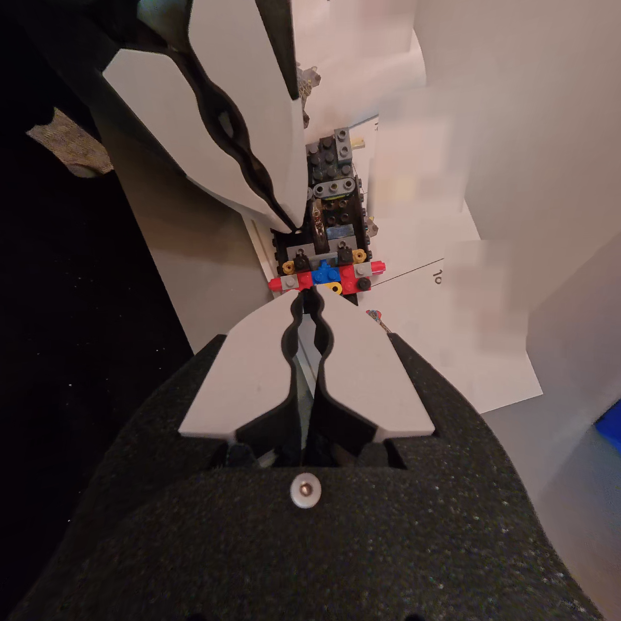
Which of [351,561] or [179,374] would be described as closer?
[351,561]

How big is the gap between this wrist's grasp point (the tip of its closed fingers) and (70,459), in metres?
0.181

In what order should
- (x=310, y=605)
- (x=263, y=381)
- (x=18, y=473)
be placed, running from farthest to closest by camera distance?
(x=18, y=473), (x=263, y=381), (x=310, y=605)

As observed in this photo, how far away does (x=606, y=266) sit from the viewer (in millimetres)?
151

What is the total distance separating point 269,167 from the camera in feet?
0.379

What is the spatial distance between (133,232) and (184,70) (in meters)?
0.118

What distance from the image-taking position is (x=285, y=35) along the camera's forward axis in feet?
0.293

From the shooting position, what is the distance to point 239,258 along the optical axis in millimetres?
165

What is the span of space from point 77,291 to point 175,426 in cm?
16.8

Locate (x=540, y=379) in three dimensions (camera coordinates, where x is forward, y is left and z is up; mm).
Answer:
(155, -137, -41)

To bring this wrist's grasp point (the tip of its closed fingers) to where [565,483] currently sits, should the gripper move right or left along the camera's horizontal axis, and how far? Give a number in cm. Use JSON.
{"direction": "right", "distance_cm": 15.4}

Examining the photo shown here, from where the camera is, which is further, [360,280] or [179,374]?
[360,280]

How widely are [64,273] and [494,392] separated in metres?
0.283

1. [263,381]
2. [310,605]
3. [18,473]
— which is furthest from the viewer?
[18,473]

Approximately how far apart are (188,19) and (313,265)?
0.343 ft

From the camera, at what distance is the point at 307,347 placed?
0.532 feet

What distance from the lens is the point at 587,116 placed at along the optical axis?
0.490ft

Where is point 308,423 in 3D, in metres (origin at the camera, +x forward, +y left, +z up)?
(0.165, 0.001, -0.072)

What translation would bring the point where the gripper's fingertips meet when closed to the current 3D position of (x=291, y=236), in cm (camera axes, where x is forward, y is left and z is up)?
(0.9, 1.0, 3.3)

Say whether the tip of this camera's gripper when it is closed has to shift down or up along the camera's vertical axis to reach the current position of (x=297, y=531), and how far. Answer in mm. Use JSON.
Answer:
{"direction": "down", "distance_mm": 47}

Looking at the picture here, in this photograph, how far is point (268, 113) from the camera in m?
0.103

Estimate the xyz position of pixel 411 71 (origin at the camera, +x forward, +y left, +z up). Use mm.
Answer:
(152, -59, 140)

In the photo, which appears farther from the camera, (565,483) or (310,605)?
(565,483)

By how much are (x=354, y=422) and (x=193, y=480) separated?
38 mm

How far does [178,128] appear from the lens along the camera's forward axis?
4.19 inches

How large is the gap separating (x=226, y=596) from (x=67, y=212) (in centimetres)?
24.5

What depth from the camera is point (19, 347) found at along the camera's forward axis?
0.474 ft
